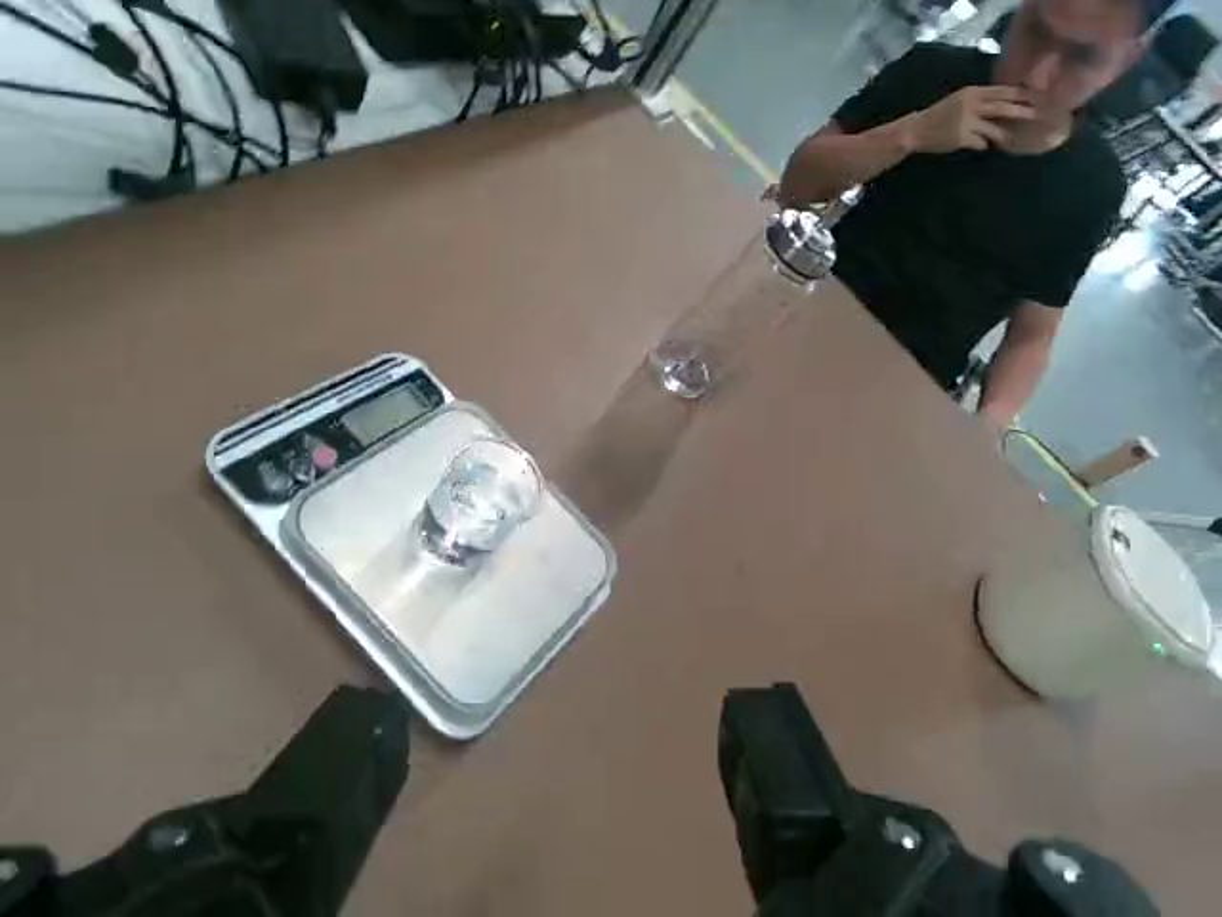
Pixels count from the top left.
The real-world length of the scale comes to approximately 20.4 centimeters.
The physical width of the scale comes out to 12.5 centimeters.
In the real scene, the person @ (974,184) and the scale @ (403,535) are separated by 118.1 centimeters, point to point.
